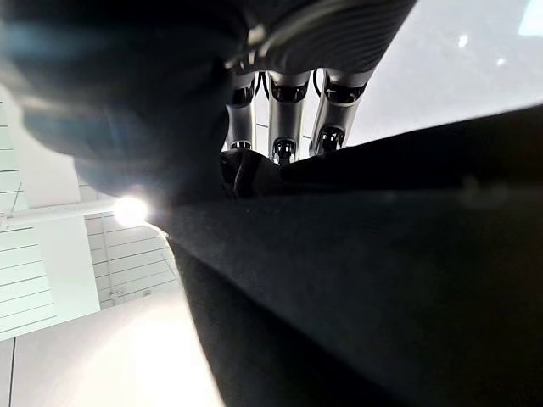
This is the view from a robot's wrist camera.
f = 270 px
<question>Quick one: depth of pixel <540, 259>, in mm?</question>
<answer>40 millimeters</answer>
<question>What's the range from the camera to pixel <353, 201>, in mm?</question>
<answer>61 millimeters</answer>
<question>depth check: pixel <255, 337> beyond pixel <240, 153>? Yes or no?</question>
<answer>no</answer>
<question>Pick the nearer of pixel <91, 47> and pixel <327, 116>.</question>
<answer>pixel <91, 47></answer>
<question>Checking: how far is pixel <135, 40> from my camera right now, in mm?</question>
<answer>45 millimeters</answer>
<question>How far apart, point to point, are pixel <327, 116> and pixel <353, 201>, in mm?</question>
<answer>81 millimeters</answer>
